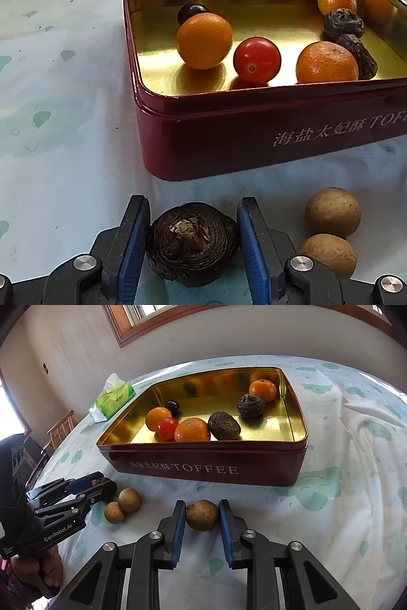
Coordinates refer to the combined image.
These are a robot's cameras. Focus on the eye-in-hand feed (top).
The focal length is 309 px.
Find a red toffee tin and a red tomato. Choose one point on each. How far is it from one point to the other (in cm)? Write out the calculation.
Red toffee tin: pixel (291, 131), depth ~ 13.6 cm
Red tomato: pixel (257, 59), depth ~ 17.8 cm
Gap across the image ~ 4.2 cm
Depth gap = 17.8 - 13.6 = 4.2 cm
Distance = sqrt(gap across the image**2 + depth gap**2) = sqrt(4.2**2 + 4.2**2) = 5.9 cm
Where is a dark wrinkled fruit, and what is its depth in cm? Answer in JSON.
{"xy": [192, 250], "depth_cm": 10.1}
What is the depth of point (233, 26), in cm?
24.5
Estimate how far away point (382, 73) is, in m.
0.216
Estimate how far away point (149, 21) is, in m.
0.246
